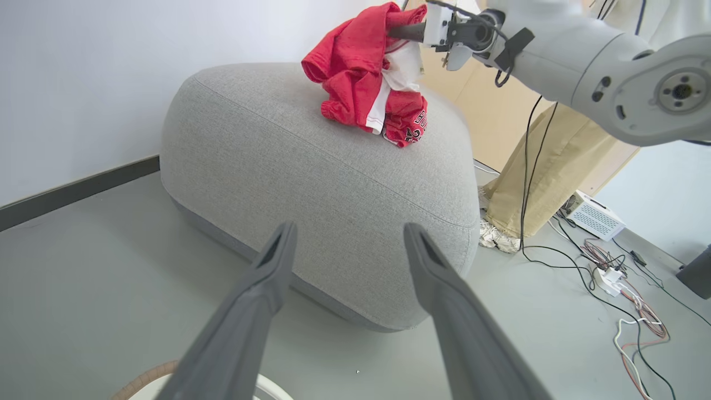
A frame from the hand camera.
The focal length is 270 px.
Question: Is the distance from the camera to the seat @ column 311, row 166 greater than the distance to the point at column 297, row 328? (yes/no)
Answer: No

Question: Let me know the depth of the point at column 631, row 365.
Answer: ~865 mm

Question: Depth estimate for the point at column 313, row 76, please.
Answer: ~408 mm

Question: Who's farther from the camera here, the point at column 221, row 121 or the point at column 228, row 250?
Answer: The point at column 228, row 250

Question: Say the depth of the point at column 448, row 157.
Answer: ~525 mm

Question: Measure the point at column 631, row 365 to the point at column 221, row 121, straight line.
Answer: ~1402 mm

Question: How far into the scene is the clothing @ column 355, row 61, counting from the camera?
Answer: ~373 mm

